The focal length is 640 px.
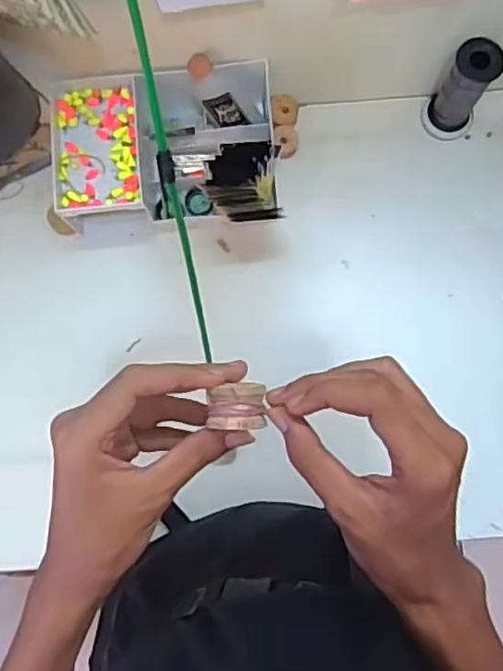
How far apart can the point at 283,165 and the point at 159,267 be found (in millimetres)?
187

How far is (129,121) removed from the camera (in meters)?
0.649

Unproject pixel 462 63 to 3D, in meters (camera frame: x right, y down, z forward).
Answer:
(0.215, -0.278, 0.634)

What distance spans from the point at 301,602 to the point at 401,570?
4.64 inches

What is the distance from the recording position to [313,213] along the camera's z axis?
28.57 inches

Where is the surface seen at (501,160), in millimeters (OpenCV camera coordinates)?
(290, -205, 732)

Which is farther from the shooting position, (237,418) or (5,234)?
(5,234)

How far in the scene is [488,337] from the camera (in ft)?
2.314

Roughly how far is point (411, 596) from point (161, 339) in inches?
17.21

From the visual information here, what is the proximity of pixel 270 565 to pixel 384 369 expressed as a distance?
214 mm

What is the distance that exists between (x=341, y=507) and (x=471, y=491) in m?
0.418

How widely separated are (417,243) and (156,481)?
19.11 inches

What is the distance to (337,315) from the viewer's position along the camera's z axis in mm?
724

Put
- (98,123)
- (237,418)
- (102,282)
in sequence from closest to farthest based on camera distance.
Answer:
(237,418) → (98,123) → (102,282)

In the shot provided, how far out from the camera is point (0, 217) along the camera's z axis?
73.1cm

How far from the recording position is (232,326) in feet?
2.386

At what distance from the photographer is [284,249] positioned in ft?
2.383

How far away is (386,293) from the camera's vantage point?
2.358 feet

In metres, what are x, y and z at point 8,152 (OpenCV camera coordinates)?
(-0.239, -0.182, 0.617)

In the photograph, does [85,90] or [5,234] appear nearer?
[85,90]

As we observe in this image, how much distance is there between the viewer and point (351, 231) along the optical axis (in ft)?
2.377

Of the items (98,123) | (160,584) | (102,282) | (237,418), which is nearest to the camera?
(237,418)

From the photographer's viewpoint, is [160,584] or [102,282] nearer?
[160,584]
